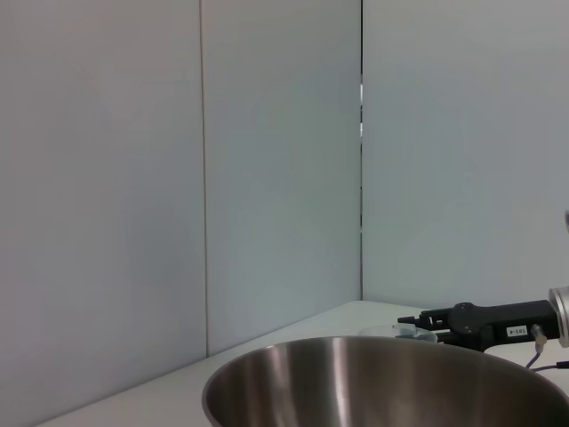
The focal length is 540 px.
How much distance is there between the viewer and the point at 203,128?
2.153 feet

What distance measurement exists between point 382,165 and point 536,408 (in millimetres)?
644

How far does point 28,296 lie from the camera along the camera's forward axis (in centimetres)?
48.9

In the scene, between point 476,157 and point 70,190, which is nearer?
point 70,190

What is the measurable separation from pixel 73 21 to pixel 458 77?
0.586 m

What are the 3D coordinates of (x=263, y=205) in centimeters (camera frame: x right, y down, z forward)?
(-2.1, -1.5, 75.6)

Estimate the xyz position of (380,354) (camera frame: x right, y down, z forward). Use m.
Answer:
(0.080, 0.109, 0.429)

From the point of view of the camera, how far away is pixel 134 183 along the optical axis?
578mm

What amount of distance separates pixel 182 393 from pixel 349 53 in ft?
2.045

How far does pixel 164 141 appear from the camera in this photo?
1.994 ft

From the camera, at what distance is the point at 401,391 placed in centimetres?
41.5

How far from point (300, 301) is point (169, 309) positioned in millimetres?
269

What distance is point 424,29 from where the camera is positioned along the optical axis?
0.882 metres

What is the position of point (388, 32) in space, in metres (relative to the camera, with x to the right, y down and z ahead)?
(0.186, -0.309, 0.918)

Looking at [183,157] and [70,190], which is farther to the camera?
[183,157]

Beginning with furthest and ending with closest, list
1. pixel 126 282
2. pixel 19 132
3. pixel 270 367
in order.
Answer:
1. pixel 126 282
2. pixel 19 132
3. pixel 270 367

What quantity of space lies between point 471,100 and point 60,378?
2.264 ft

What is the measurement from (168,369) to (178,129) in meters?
0.276

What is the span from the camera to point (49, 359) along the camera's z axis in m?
0.506

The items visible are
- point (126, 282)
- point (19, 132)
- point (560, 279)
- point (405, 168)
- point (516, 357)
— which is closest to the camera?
point (19, 132)

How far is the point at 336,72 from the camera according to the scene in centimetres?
89.1

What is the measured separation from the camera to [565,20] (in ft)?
2.503

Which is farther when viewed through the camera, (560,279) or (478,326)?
(560,279)
